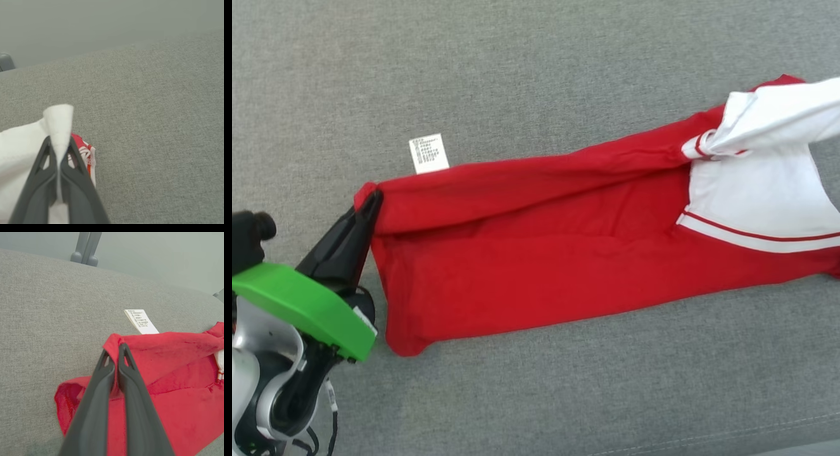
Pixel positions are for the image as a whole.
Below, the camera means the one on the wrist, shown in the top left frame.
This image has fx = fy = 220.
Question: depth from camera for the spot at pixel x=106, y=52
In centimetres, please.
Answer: 35.4 cm

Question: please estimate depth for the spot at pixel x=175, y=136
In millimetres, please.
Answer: 244 mm

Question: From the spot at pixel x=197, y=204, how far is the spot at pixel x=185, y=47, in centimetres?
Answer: 23.4 cm

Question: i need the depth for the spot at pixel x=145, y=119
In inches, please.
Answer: 10.1 in

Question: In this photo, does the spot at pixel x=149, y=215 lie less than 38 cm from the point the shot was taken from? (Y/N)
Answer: Y

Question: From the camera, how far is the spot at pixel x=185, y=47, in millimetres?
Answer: 358 mm

